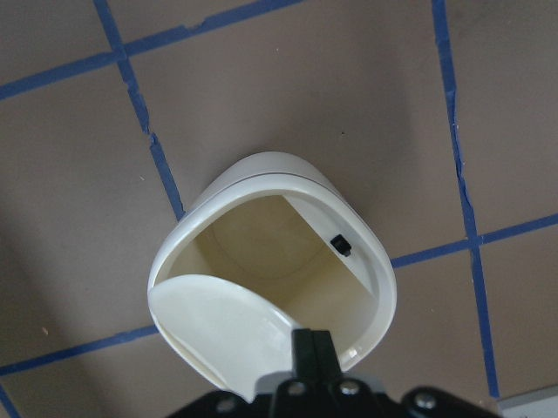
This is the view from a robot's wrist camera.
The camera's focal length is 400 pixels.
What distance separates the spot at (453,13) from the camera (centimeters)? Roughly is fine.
31 centimeters

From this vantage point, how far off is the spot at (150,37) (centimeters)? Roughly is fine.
31 centimeters

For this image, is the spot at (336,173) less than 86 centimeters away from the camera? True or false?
true

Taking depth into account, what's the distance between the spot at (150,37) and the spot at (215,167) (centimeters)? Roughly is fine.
11 centimeters

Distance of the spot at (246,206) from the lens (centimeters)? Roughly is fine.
34 centimeters

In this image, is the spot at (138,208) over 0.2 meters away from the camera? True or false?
true

